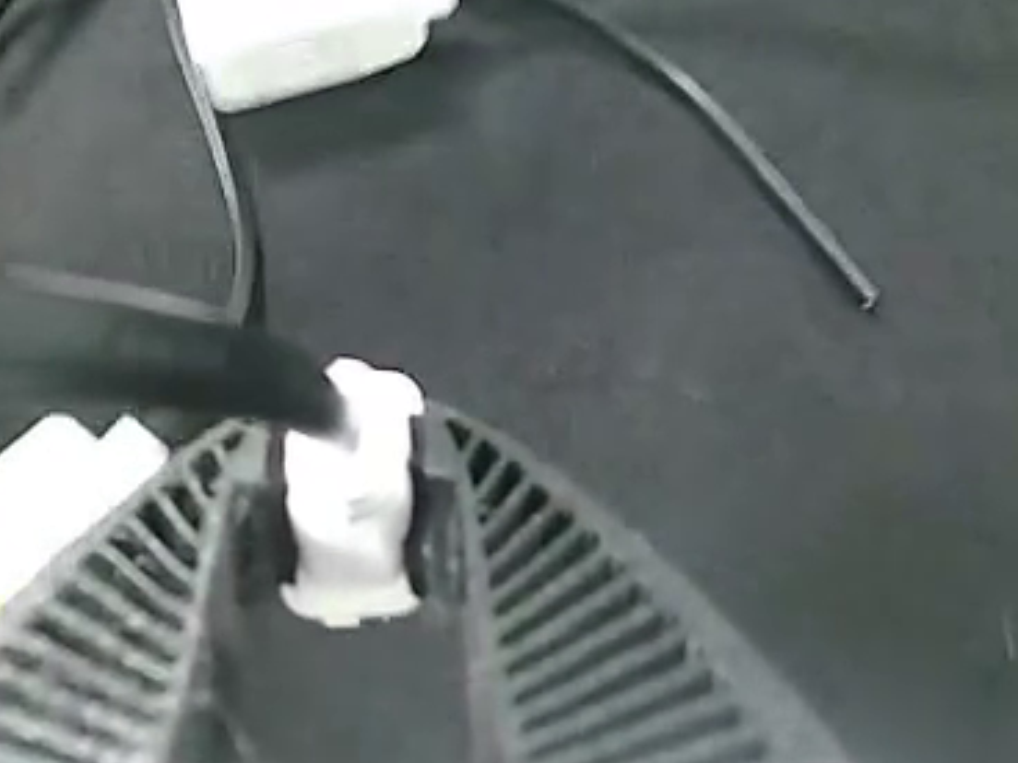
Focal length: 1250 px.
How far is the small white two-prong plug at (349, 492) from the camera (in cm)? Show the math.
Physical span ≈ 1.3 cm
Edges: (287, 491), (414, 495)
Span in pixels = √((414 - 287)² + (495 - 491)²) = 127 px
Distance = focal length · physical span / span in pixels = 1250 · 1.3 / 127 = 12.8 cm
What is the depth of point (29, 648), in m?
0.093
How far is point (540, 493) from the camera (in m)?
0.114
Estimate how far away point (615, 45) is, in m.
0.281
